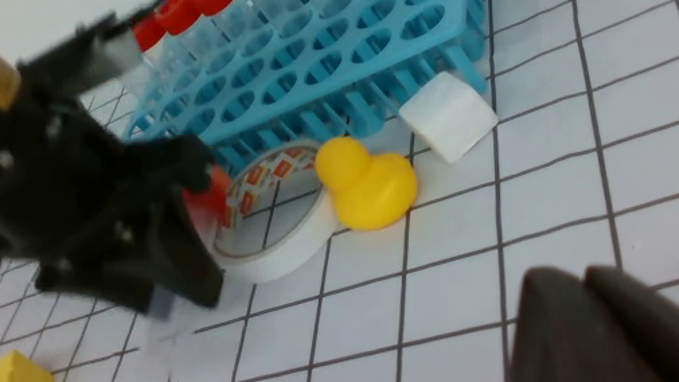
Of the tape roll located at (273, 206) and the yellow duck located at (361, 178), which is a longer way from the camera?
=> The tape roll, it's more distant.
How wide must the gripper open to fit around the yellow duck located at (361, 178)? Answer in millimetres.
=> I'd say 42 mm.
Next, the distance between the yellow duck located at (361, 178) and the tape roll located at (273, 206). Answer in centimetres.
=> They're about 8.1 cm apart.
